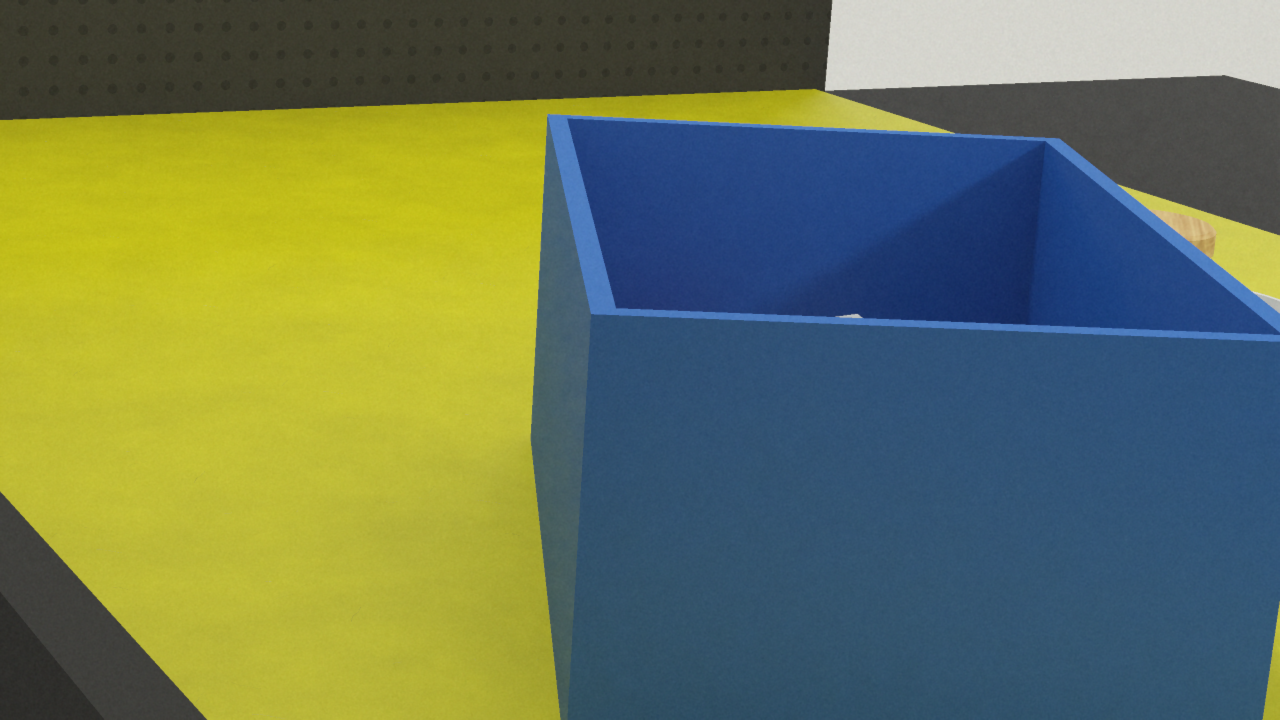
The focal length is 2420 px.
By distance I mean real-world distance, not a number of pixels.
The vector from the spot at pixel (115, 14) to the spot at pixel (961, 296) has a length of 1.0 m.
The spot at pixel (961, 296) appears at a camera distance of 1.2 m.
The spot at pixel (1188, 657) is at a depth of 0.9 m.
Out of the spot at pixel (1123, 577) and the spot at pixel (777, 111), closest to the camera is the spot at pixel (1123, 577).
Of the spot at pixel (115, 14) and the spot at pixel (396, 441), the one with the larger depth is the spot at pixel (115, 14).
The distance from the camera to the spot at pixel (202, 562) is 1.1 m.
